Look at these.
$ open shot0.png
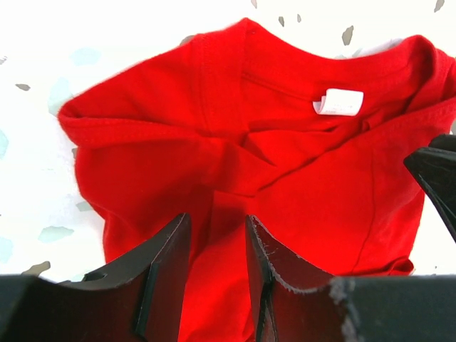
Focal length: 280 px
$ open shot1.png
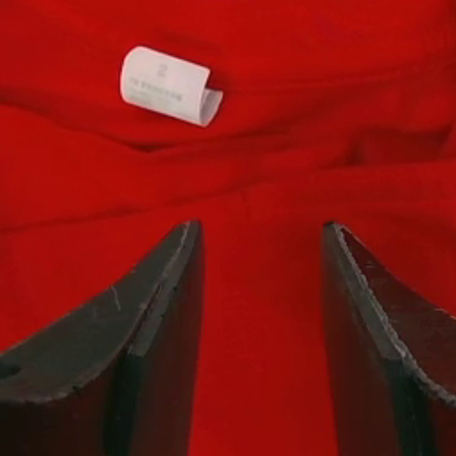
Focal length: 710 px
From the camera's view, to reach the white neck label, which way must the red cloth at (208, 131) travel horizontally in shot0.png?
right
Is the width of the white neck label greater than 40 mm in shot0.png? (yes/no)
no
